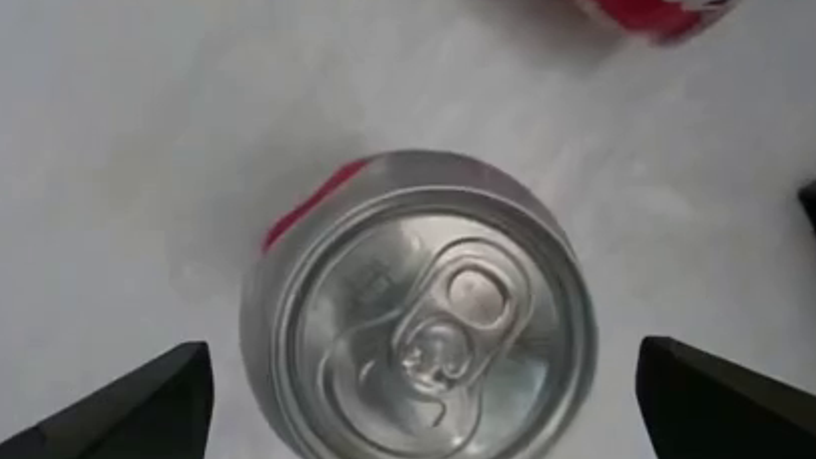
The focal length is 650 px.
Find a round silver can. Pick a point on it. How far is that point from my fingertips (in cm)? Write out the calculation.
Where the fingertips would meet: pixel (423, 384), depth ~ 10.9 cm
Round silver can: pixel (420, 331), depth ~ 10.8 cm
Forward = object depth - fingertip depth = 10.8 - 10.9 = -0.1 cm
Right of the fingertips ~ -0.1 cm
Down from the fingertips ~ -0.9 cm
Distance = sqrt(forward**2 + right**2 + down**2) = sqrt((-0.1)**2 + (-0.1)**2 + (-0.9)**2) = 0.9 cm
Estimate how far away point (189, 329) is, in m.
0.23
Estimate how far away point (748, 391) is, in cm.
8.2
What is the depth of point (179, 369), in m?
0.09
